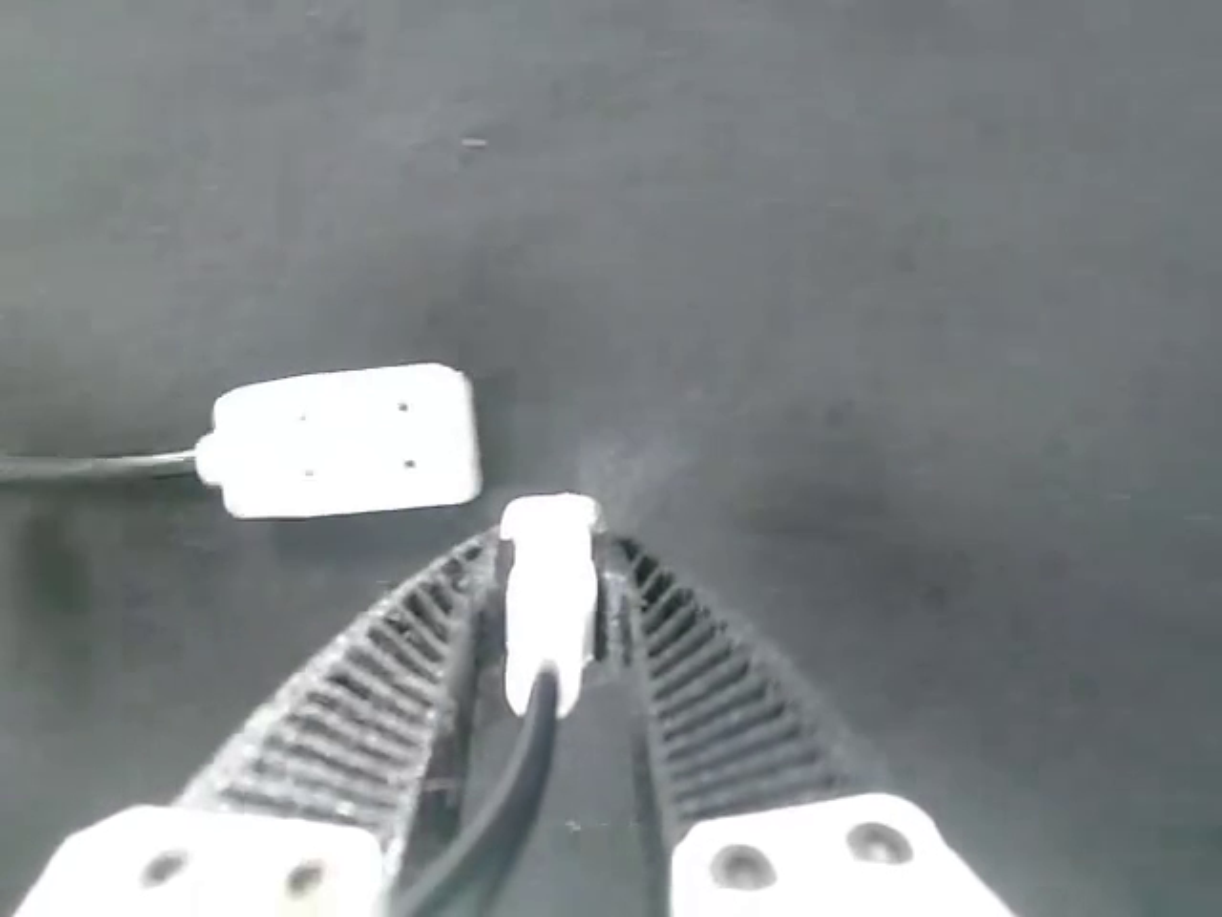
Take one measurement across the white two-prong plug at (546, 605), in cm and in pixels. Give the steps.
True size ≈ 1.2 cm
Opposite edges: (505, 605), (596, 605)
Apparent size = 596 - 505 = 91 px
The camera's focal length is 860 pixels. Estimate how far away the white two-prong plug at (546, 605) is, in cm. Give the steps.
Depth = focal length × true size / apparent size = 860 × 1.2 / 91 = 11.3 cm
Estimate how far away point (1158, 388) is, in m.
0.190
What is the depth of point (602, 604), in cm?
12.1
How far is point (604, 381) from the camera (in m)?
0.199
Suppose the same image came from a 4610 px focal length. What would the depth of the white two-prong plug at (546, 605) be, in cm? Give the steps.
Depth = focal length × true size / apparent size = 4610 × 1.2 / 91 = 60.8 cm
